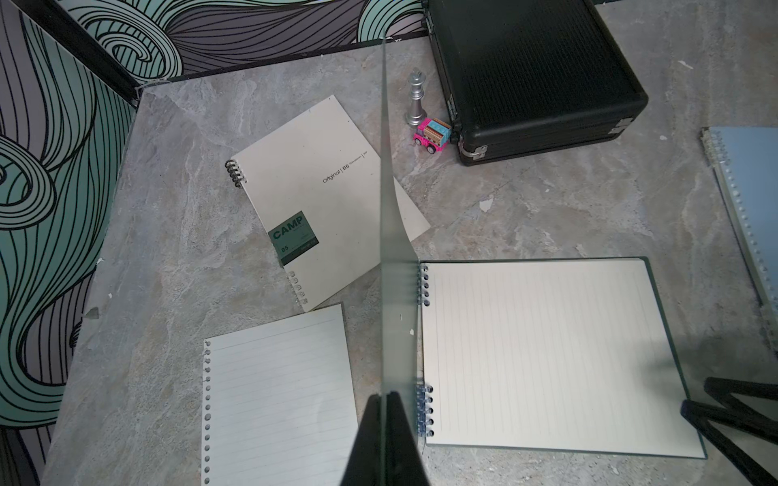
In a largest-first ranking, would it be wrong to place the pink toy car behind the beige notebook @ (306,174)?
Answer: no
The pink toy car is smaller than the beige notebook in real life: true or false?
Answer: true
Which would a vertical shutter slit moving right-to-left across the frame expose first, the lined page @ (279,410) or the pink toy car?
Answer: the pink toy car
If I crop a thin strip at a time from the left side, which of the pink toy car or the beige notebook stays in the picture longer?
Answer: the pink toy car
